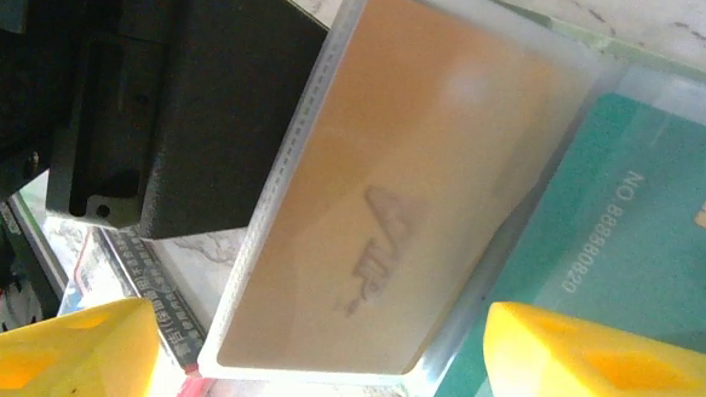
How far must the fingertips go to be at the teal credit card near x=610, y=251? Report lengths in cm. Digits only.

5.9

is the tan-gold credit card near x=443, y=118 left of the jaws
Answer yes or no.

No.

Compute the up-down displacement of the tan-gold credit card near x=443, y=118 from the gripper's pointing axis in the gripper's own frame. Report lengths in cm.

up 3.8

Along the approach vector, what's the offset from the TCP to the tan-gold credit card near x=443, y=118? Report lengths in cm. Digits only.

1.4

